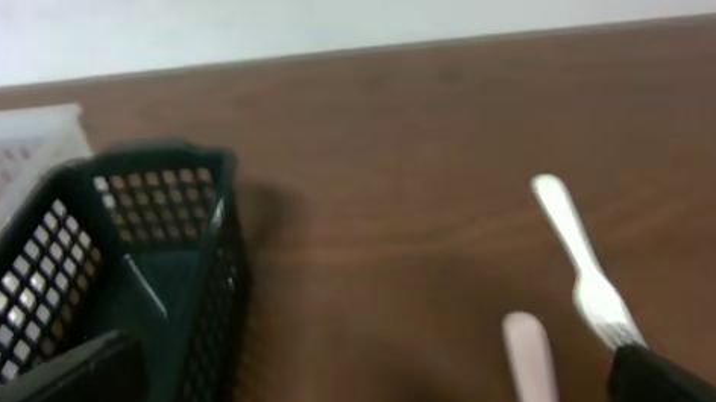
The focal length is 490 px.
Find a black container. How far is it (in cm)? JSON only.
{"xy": [120, 275], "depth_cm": 35.9}
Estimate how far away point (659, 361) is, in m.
0.082
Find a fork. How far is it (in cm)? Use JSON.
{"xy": [583, 267], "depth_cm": 32.9}
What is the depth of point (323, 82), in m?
0.562
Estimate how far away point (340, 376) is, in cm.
28.8
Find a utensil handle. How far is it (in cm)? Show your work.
Pixel: (537, 396)
Edge pixels: (518, 396), (556, 387)
Span in the image = √((556 - 518)² + (396 - 387)²) = 39 px
Physical span ≈ 2.2 cm
Depth = focal length × physical span / span in the image = 490 × 2.2 / 39 = 27.6 cm
